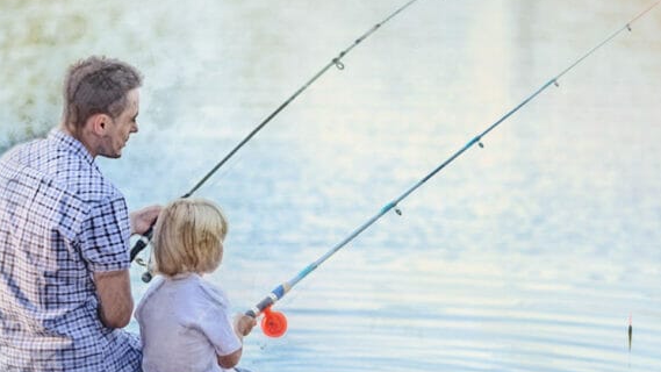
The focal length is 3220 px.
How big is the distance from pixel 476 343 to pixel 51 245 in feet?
17.2

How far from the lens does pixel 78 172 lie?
7.17 metres

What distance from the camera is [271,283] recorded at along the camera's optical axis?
13.9 metres

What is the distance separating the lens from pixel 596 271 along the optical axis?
1511 cm

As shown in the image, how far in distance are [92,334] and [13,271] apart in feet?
0.79

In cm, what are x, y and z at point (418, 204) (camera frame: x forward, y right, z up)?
(1798, 49, -10)

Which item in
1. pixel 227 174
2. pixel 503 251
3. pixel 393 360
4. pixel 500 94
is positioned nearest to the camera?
pixel 393 360

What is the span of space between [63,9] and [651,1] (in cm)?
1046

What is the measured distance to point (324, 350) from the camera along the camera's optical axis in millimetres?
11887

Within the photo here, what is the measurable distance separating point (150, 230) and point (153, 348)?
327 millimetres

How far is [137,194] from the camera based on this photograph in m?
17.6

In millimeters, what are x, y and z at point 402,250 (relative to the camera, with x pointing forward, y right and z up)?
(15711, 351, -314)

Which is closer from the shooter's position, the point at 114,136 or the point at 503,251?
the point at 114,136

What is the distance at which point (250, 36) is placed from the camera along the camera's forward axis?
3275 centimetres

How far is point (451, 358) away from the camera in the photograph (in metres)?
11.8

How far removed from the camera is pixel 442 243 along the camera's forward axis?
16.2 m

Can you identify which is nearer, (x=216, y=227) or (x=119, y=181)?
(x=216, y=227)

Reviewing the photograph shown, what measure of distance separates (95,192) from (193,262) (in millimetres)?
336

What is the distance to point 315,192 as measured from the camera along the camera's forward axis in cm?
1863

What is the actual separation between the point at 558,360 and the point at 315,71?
16.5 meters

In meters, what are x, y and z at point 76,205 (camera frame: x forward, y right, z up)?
(7.12, -0.56, -0.04)

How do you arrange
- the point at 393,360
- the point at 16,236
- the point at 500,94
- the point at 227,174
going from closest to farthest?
the point at 16,236 < the point at 393,360 < the point at 227,174 < the point at 500,94

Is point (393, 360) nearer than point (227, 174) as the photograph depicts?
Yes
